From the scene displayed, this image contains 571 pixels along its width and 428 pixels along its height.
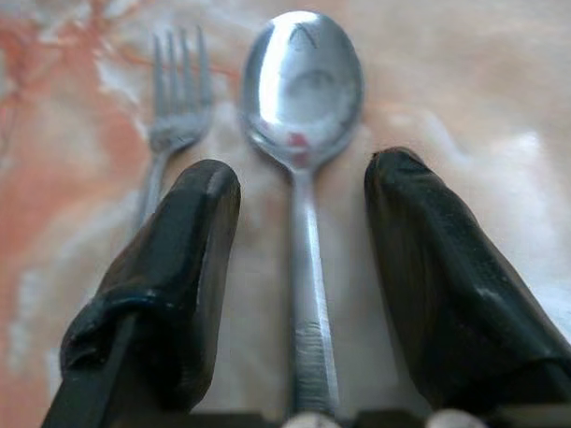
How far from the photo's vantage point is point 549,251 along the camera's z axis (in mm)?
87

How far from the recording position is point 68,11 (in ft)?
0.603

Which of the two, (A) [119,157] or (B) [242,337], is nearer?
(B) [242,337]

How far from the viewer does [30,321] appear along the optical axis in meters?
0.106

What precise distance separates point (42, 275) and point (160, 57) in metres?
0.090

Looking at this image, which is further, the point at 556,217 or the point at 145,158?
the point at 145,158

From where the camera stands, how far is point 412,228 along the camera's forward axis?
7.2 cm

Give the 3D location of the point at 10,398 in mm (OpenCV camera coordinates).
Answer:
(-69, 47, 98)

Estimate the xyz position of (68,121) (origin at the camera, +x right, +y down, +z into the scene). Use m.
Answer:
(-0.083, -0.035, 0.144)

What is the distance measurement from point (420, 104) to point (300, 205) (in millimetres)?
49

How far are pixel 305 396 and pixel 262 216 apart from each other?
46 millimetres

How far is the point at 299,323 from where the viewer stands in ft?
0.274

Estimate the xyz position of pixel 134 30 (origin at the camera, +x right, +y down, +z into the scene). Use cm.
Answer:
(-6.5, -7.9, 16.2)

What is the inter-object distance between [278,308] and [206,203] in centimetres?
3.1

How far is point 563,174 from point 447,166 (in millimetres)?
28

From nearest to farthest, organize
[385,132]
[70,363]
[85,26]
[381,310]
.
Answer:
[70,363] < [381,310] < [385,132] < [85,26]

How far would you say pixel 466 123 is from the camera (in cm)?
10.7

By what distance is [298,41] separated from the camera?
12.4cm

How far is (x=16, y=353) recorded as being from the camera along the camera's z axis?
0.337 ft

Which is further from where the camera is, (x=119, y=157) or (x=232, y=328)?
(x=119, y=157)

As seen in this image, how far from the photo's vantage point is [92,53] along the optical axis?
0.163 m

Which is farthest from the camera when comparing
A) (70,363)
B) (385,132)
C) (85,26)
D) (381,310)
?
(85,26)

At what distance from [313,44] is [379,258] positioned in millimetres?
76
